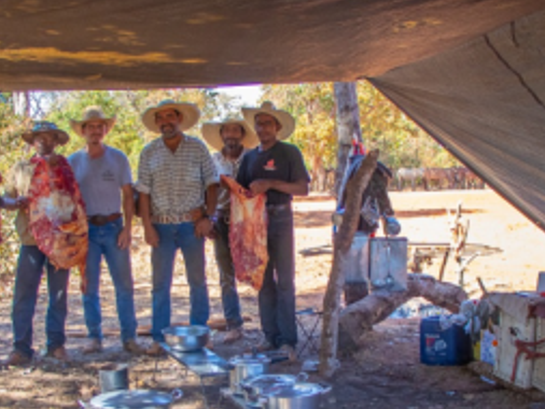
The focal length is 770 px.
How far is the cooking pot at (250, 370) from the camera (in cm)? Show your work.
Endpoints: (229, 387), (268, 359)
Actual size: about 26.9 cm
Size in pixels = sqrt((268 - 229)^2 + (387 - 359)^2) = 48 px
Depth = focal length * actual size / size in pixels = 770 * 26.9 / 48 = 431.5 cm
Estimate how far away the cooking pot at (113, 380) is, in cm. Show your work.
Endpoints: (98, 379), (129, 379)
Actual size: about 18.6 cm
Size in pixels = 129 - 98 = 31 px
Depth = focal length * actual size / size in pixels = 770 * 18.6 / 31 = 462.0 cm
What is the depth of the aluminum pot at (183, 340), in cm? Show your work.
Endpoints: (163, 337), (209, 337)
Actual size: about 29.6 cm
Size in pixels = 209 - 163 = 46 px
Depth = focal length * actual size / size in pixels = 770 * 29.6 / 46 = 495.5 cm
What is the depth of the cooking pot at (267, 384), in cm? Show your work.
Endpoints: (247, 400), (294, 375)
Actual size: about 26.7 cm
Size in pixels = sqrt((294 - 247)^2 + (400 - 375)^2) = 53 px
Depth = focal length * actual size / size in pixels = 770 * 26.7 / 53 = 387.9 cm
